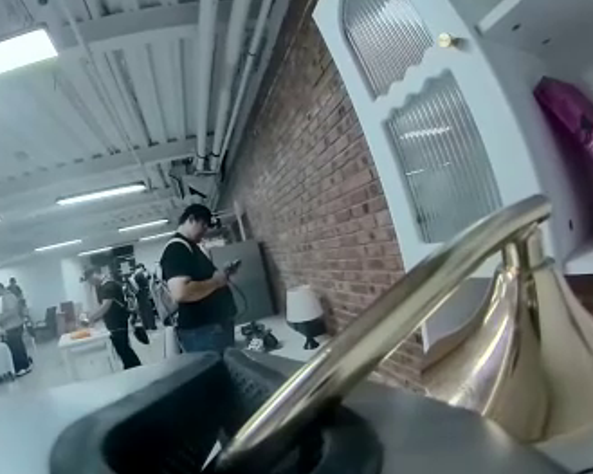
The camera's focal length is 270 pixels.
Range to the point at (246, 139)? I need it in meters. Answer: 2.541 m
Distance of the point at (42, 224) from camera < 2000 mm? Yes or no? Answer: no
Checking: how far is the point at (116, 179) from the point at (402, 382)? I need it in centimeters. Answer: 340.7 cm
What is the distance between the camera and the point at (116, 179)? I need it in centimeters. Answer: 278.4 cm
